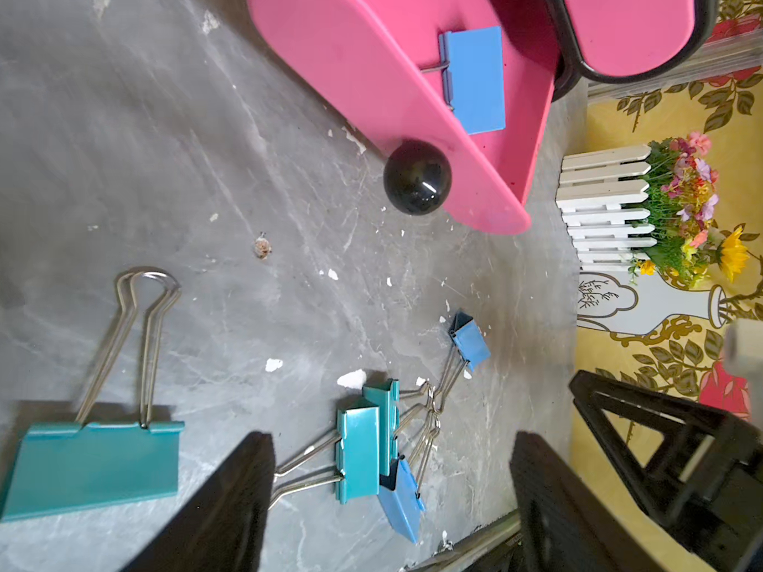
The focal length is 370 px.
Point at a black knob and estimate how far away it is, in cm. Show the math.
Position in the image: (415, 167)
Opposite edges: (383, 177), (451, 177)
Apparent span = 451 - 383 = 68 px
Actual span ~ 2.9 cm
Depth = focal length * actual span / apparent span = 370 * 2.9 / 68 = 15.8 cm
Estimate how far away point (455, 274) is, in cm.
34.8
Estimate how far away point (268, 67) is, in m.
0.201
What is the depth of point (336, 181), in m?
0.236
